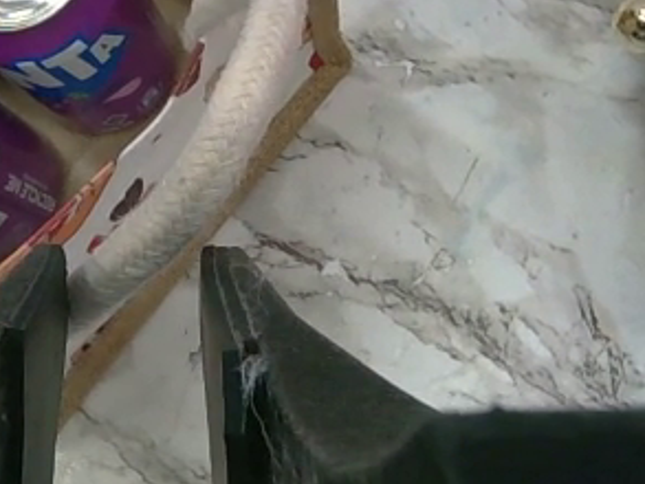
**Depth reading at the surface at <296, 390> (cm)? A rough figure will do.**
9 centimetres or so.

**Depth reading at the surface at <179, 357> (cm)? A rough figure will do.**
36 centimetres or so.

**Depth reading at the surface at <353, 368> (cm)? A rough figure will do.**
9 centimetres or so.

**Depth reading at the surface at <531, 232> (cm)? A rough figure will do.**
36 centimetres or so.

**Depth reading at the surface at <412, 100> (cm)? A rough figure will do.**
37 centimetres or so.

